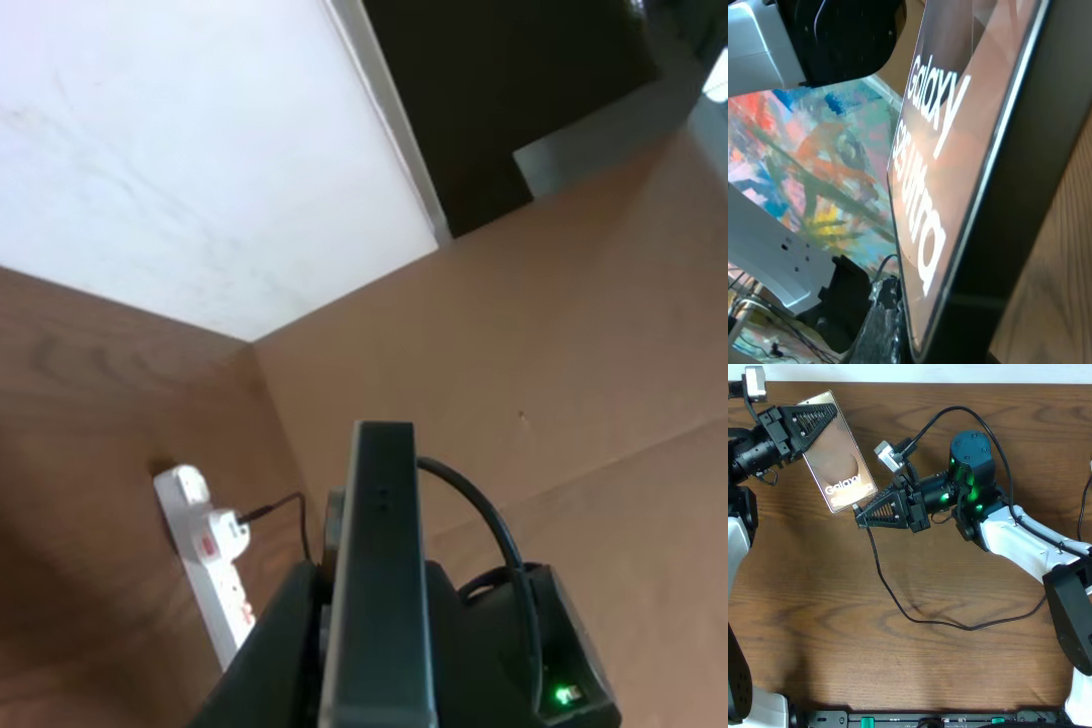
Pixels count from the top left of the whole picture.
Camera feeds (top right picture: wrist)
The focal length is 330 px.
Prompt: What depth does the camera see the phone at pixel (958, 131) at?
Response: 4.2 cm.

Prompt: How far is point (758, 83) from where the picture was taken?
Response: 20.9 cm.

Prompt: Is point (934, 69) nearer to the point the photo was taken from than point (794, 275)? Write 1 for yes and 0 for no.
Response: 1

